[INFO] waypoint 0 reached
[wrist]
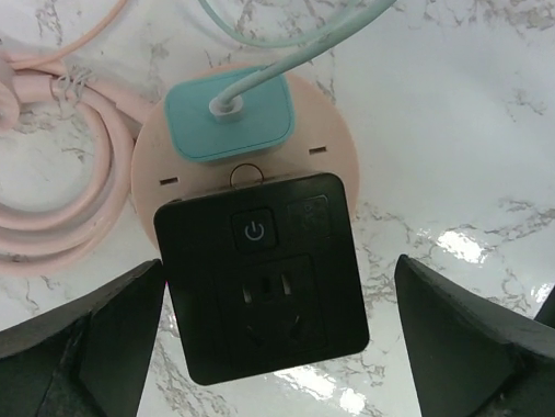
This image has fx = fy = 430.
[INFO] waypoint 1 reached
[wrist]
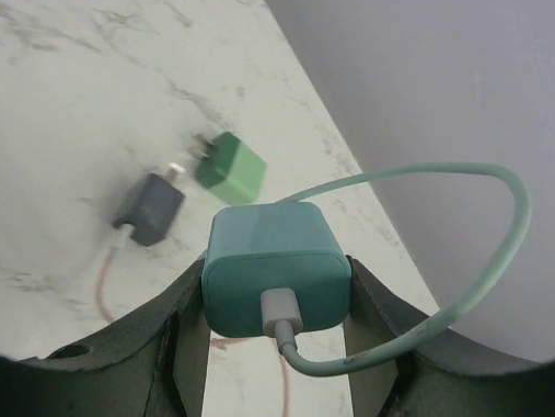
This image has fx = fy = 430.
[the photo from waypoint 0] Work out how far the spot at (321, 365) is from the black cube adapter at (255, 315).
Around 4.4 inches.

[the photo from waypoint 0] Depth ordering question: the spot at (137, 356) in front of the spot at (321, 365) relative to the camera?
Yes.

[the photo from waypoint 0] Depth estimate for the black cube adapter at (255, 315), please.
Roughly 5.2 inches from the viewpoint.

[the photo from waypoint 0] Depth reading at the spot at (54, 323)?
Around 3.6 inches.

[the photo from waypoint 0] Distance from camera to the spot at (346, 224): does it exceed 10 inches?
No.

